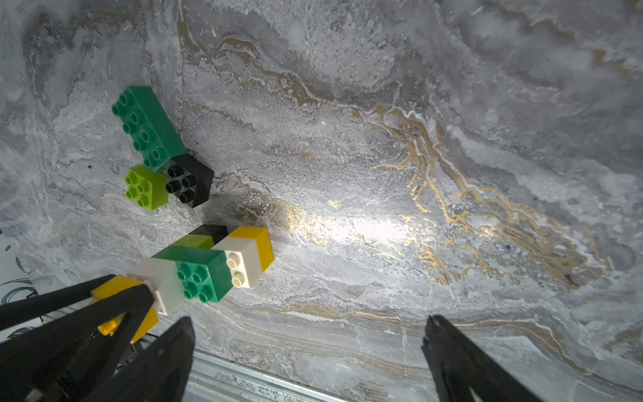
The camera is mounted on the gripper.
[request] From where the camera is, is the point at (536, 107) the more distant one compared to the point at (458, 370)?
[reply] Yes
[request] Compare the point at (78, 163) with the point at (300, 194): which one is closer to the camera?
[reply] The point at (300, 194)
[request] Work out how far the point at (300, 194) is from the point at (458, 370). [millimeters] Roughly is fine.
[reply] Roughly 137 millimeters
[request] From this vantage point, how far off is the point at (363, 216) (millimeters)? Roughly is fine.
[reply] Roughly 177 millimeters
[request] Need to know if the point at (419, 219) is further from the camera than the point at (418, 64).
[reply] Yes
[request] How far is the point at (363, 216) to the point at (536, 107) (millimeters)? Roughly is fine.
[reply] Roughly 110 millimeters
